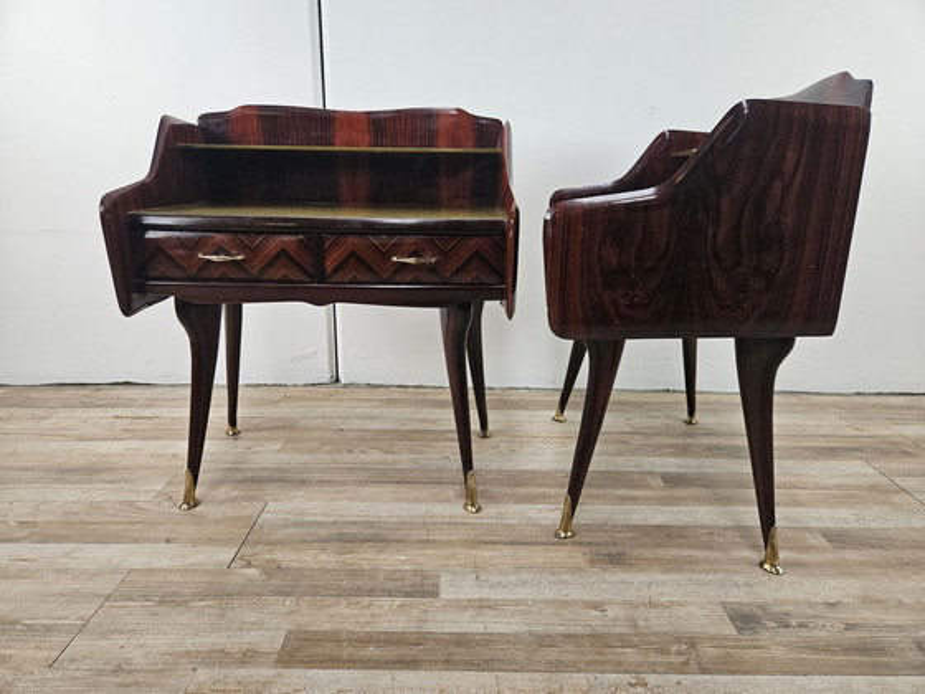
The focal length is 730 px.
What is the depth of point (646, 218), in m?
0.87
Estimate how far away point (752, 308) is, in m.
0.90
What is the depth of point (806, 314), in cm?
90.9
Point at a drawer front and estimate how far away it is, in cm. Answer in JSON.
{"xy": [413, 260], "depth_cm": 100.2}
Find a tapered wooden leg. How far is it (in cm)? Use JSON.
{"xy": [762, 427], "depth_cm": 94.4}
